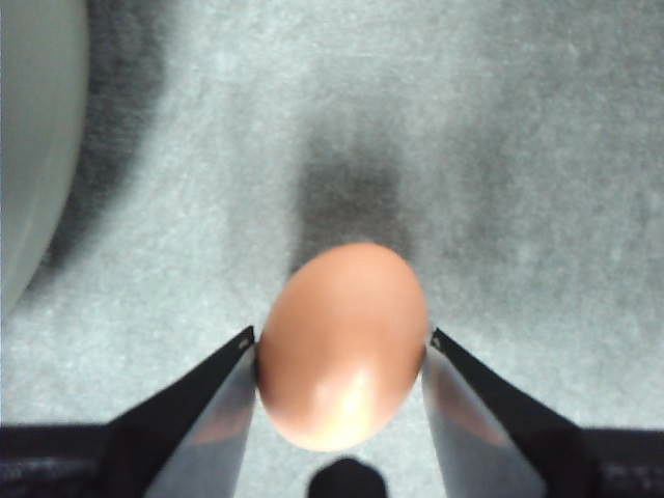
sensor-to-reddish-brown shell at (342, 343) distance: 10.5 cm.
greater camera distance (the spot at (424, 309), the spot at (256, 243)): The spot at (256, 243).
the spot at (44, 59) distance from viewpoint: 10.5 cm.
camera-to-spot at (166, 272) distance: 15.6 cm.
